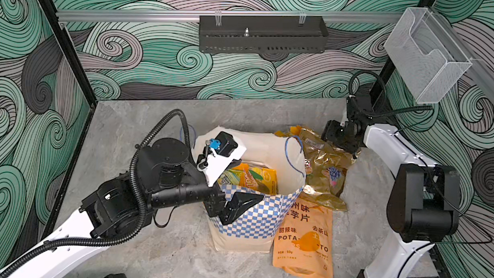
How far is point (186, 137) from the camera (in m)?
0.559
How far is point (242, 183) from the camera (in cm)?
89.0
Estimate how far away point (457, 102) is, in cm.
84.8
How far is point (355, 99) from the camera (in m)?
0.780
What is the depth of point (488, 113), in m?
0.747
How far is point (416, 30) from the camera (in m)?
0.982
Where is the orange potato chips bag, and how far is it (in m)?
(306, 225), 0.866 m
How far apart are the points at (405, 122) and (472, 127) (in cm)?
28.0
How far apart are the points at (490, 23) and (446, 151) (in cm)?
36.7
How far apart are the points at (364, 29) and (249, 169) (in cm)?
65.3
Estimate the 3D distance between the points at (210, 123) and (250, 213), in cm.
53.2
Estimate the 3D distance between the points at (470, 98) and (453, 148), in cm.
15.2
